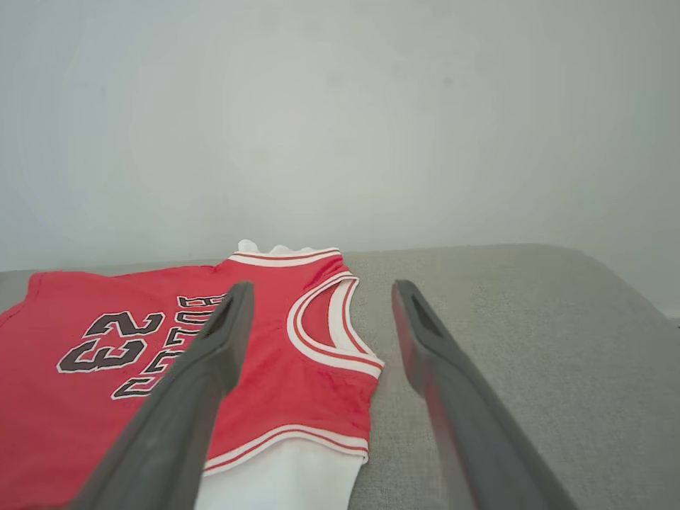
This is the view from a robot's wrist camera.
(1) Depth to the point at 312,365, please. Measure in cm. Just the number.
Solution: 28.1
(2) Pick the farther one: the point at 479,288 or the point at 425,158.
Solution: point at 425,158
(3) is the camera less than 30 centimetres away from the point at 241,40
(Y/N)
Solution: N
